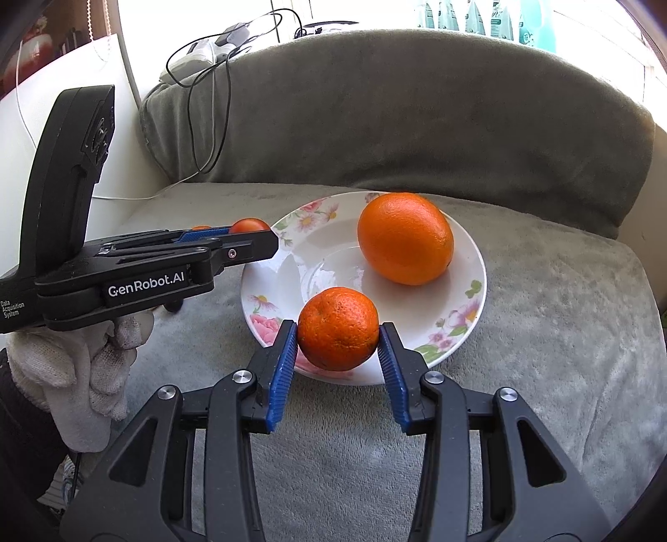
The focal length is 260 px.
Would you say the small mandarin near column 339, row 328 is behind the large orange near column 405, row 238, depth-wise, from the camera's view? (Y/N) N.
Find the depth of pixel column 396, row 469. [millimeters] Its depth is about 107mm.
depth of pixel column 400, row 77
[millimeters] The camera is 211mm from pixel column 400, row 77.
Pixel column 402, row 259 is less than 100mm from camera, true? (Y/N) N.
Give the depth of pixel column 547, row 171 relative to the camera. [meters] Depth: 0.208m.
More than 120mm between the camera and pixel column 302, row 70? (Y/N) Y.
